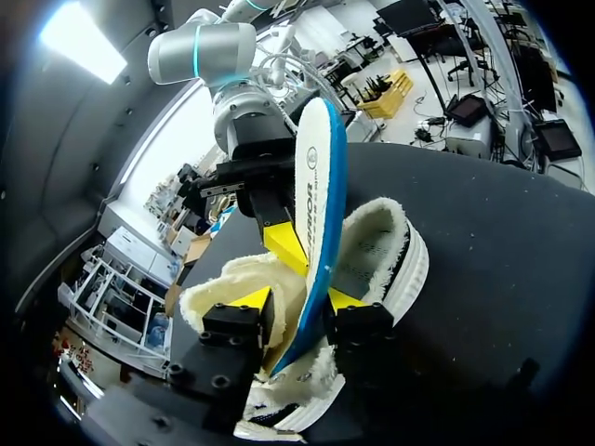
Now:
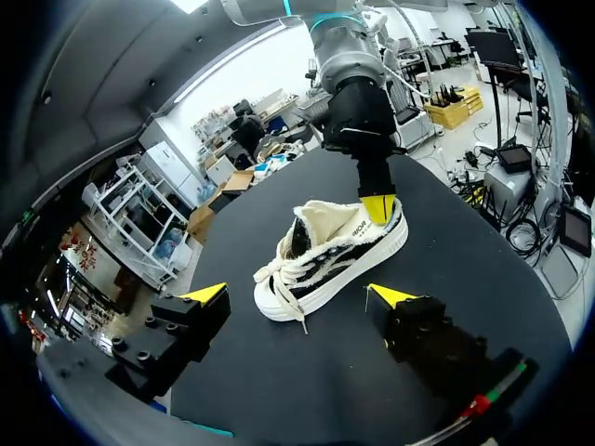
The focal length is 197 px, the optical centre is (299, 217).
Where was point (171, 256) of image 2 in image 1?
[164, 342]
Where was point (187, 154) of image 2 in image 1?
[147, 234]
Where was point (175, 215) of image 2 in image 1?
[154, 299]
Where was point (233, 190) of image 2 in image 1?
[194, 259]
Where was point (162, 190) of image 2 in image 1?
[133, 277]
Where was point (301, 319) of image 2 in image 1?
[299, 438]
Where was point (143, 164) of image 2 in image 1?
[108, 255]
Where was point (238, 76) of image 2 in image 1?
[174, 142]
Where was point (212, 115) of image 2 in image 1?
[160, 188]
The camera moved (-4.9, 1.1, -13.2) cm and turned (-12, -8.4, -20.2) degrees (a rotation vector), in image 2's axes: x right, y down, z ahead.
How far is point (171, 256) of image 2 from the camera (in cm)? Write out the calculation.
Same point in image 1: (164, 342)
Lens distortion: too large to triangulate
Estimated depth ≈ 261.9 cm
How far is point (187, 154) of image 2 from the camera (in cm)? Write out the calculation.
Same point in image 1: (147, 234)
Lens distortion: too large to triangulate
Estimated depth ≈ 412.3 cm
